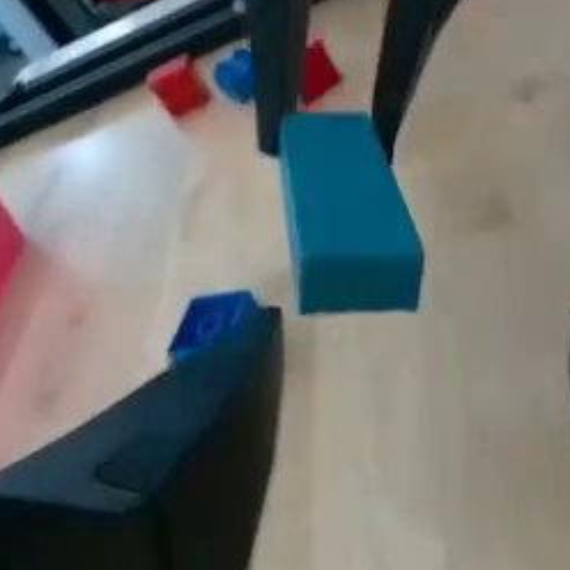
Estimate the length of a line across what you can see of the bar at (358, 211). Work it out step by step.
Real span: about 2.5 cm
Opposite edges: (285, 219), (406, 207)
Span in the image = sqrt((406 - 285)^2 + (219 - 207)^2) = 122 px
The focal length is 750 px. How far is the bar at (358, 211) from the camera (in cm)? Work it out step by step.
Distance from the camera = focal length * real span / span in the image = 750 * 2.5 / 122 = 15.4 cm
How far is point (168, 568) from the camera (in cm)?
6.1
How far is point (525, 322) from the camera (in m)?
0.273
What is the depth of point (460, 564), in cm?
22.1
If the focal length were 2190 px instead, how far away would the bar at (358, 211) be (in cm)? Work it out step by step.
Distance from the camera = focal length * real span / span in the image = 2190 * 2.5 / 122 = 44.9 cm
